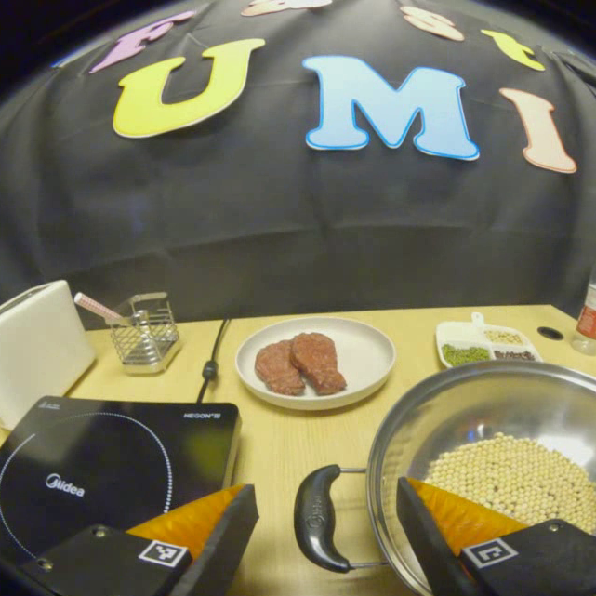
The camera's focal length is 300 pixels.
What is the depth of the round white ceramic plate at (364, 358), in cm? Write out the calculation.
Real span ≈ 21.2 cm
Edge pixels: (235, 364), (393, 364)
Span in pixels = 393 - 235 = 158 px
Distance from the camera = focal length · real span / span in pixels = 300 · 21.2 / 158 = 40.3 cm
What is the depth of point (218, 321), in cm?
58.2
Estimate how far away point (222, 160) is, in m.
0.437
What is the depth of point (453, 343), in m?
0.410
